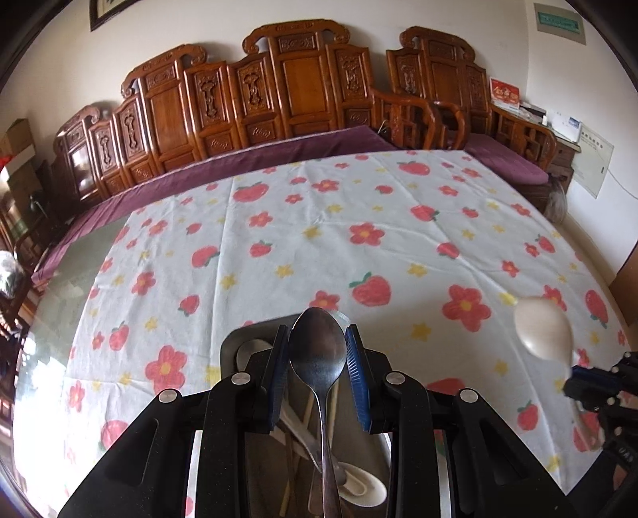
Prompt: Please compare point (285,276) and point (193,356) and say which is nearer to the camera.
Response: Point (193,356) is closest.

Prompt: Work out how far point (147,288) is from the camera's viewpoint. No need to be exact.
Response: About 342 millimeters from the camera.

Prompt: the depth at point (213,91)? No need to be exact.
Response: Depth: 876 millimeters.

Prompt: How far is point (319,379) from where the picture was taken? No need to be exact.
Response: It's 118 millimeters away.

